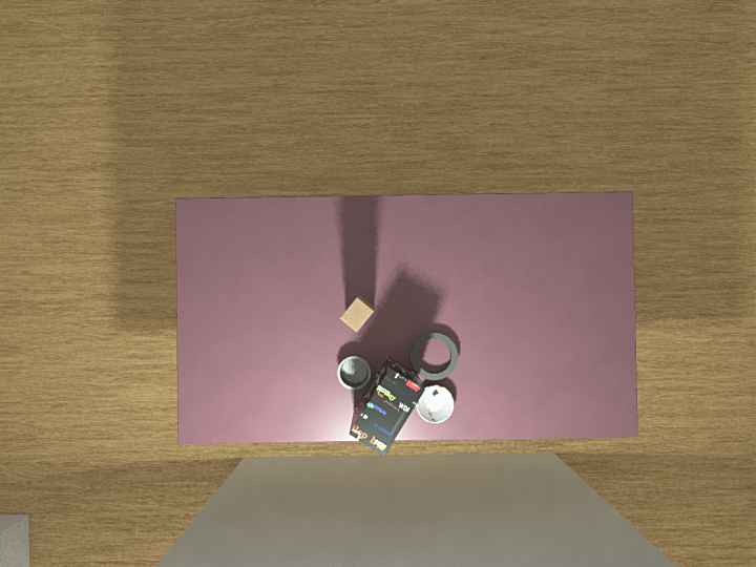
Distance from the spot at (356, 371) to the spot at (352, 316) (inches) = 9 inches
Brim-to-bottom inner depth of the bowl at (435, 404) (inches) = 1 inch
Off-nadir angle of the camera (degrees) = 1 degree
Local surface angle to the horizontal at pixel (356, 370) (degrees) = 0 degrees
